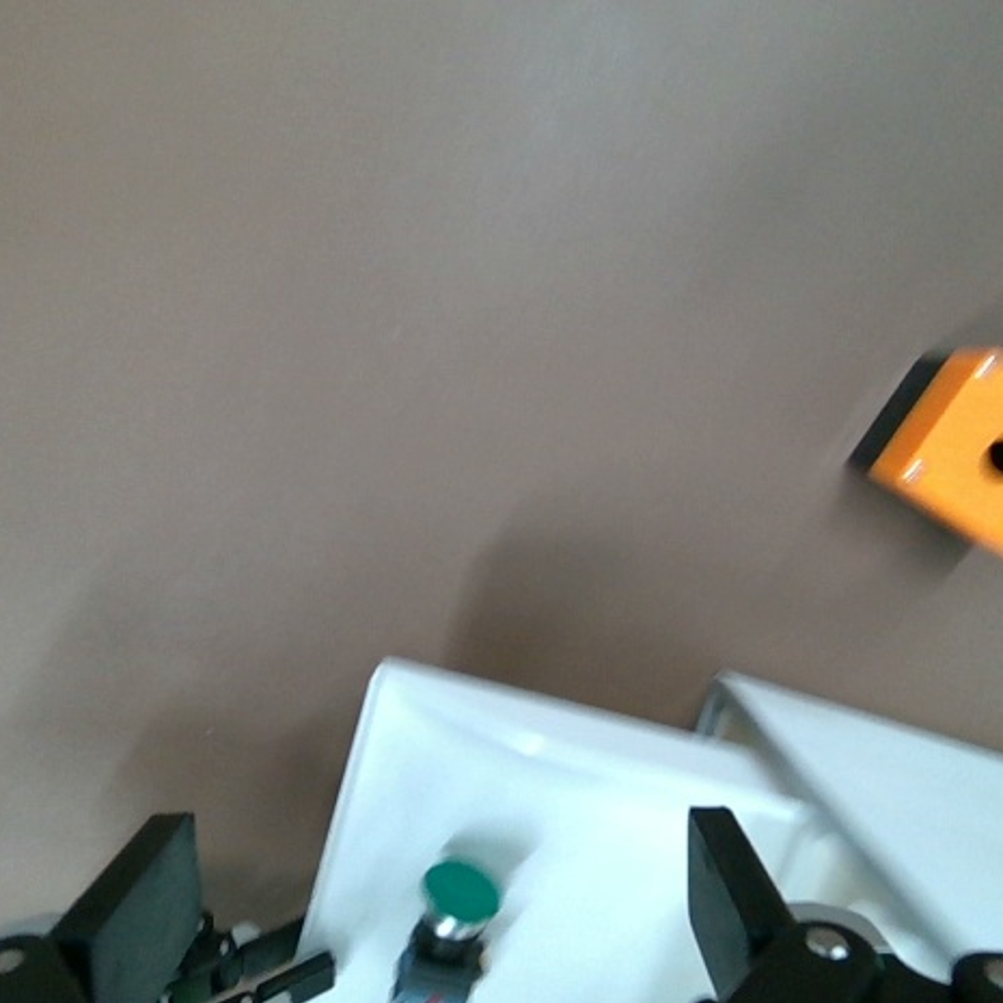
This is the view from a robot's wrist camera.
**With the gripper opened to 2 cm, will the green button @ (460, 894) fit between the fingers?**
No.

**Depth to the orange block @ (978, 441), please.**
Roughly 39.8 cm.

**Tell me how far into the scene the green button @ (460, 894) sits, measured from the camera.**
Roughly 38.0 cm.

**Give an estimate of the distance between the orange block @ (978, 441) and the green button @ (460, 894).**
Roughly 32.4 cm.

